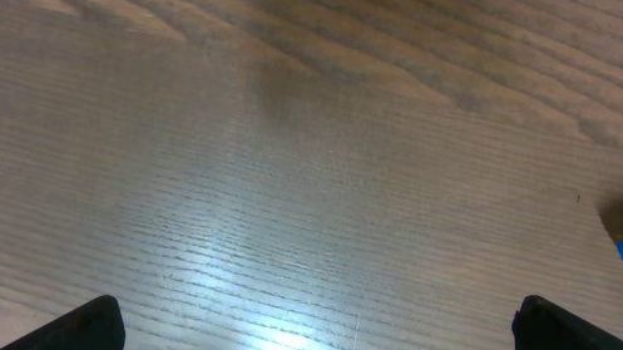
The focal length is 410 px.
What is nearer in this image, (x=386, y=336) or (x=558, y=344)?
(x=558, y=344)

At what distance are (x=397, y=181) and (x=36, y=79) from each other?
8.62 inches

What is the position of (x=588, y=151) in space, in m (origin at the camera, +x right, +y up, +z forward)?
(0.172, 0.015, 0.249)

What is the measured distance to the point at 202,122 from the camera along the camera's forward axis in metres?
0.24

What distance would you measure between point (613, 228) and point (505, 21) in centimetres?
14.9

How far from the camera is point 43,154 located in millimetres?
239

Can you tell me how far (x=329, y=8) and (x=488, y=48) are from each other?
0.10m

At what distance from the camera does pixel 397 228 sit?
25.1 centimetres

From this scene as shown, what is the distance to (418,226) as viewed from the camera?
252 millimetres

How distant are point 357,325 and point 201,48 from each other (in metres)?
0.19

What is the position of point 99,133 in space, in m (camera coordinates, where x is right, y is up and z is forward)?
(-0.124, 0.024, 0.238)

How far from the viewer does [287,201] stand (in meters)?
0.25

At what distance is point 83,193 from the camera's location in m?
0.24

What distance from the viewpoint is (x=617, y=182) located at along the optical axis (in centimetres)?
25.2

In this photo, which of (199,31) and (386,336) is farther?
(386,336)

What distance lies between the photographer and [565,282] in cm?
25.9

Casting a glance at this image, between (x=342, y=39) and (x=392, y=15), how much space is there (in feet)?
0.11

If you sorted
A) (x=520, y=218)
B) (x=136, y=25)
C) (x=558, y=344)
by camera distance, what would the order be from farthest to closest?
1. (x=520, y=218)
2. (x=136, y=25)
3. (x=558, y=344)

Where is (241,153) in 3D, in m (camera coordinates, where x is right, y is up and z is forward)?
(-0.042, 0.013, 0.243)

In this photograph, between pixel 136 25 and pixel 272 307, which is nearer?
pixel 136 25

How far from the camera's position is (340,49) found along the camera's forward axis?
237mm

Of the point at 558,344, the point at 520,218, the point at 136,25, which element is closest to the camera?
the point at 558,344

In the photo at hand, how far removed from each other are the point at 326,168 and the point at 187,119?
0.09 meters
